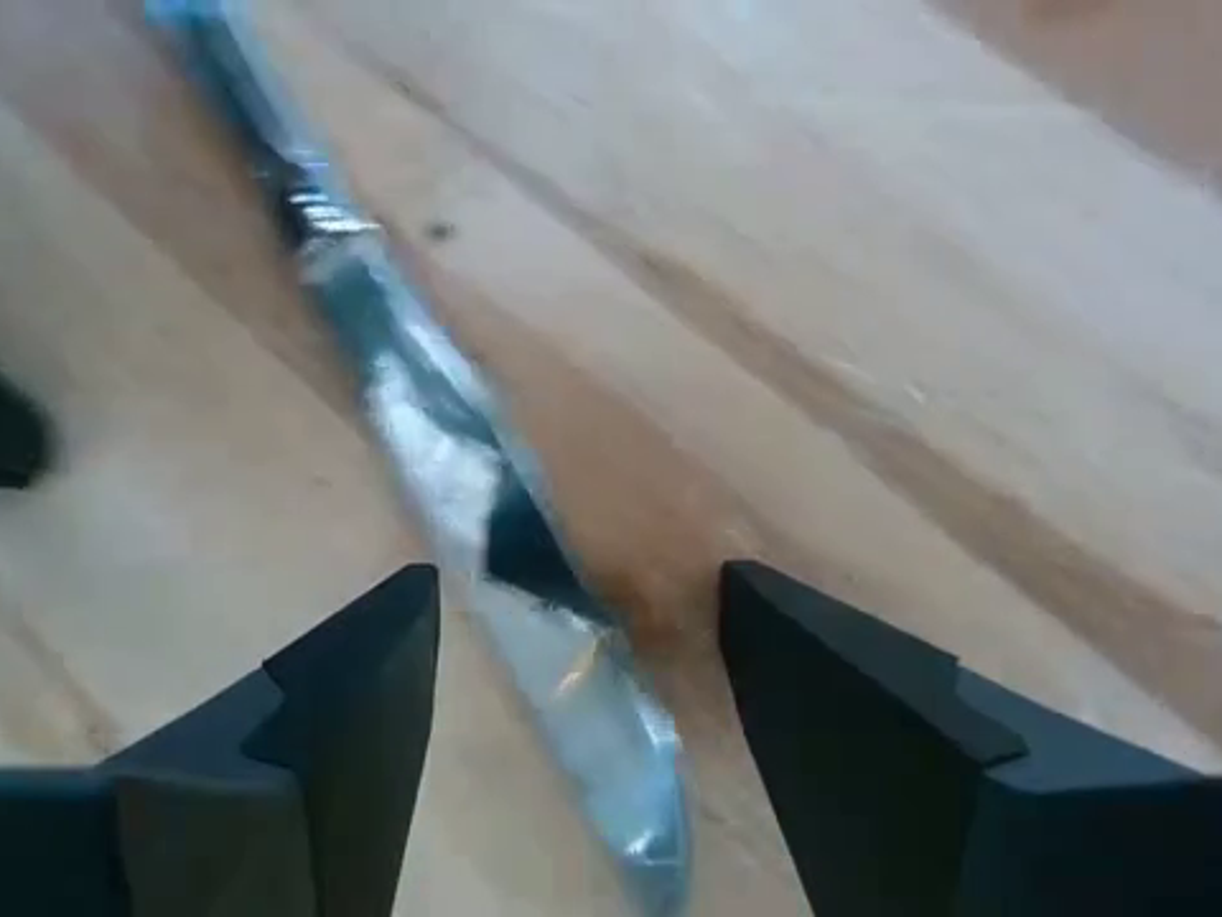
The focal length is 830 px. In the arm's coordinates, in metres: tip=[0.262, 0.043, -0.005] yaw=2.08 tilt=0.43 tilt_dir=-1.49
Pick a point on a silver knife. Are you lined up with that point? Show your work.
Silver knife: pixel (469, 472)
Where the gripper would land: (616, 579)
Gap right in the image ≈ -0.023 m
Gap up in the image ≈ 0.014 m
Image right, in the arm's axes = (cos(yaw), sin(yaw)) = (cos(2.08), sin(2.08)) = (-0.487, 0.873)
Image up, in the arm's axes = (-sin(yaw), cos(yaw)) = (-0.873, -0.487)
Move = gap right × image right + gap up × image up = -0.023 × (-0.487, 0.873) + 0.014 × (-0.873, -0.487) = (-0.001, -0.027) m
New position = tip + move = (0.262, 0.043) + (-0.001, -0.027) = (0.261, 0.016) m
Length of the move = √((-0.001)² + (-0.027)²) = 0.027 m
Lined up (within 0.02 m)? 0.027 ≥ 0.02, so no
